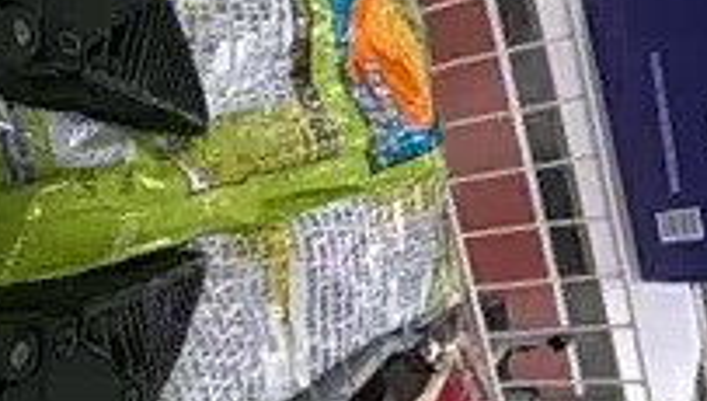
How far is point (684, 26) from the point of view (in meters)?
1.04

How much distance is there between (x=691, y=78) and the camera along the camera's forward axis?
1.06 metres

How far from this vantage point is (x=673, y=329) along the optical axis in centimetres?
138.3

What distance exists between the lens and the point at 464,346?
1.114 feet

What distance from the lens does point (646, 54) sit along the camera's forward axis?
1085 mm

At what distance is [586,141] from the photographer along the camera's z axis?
106.7 centimetres

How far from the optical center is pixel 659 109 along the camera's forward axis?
1.10 meters
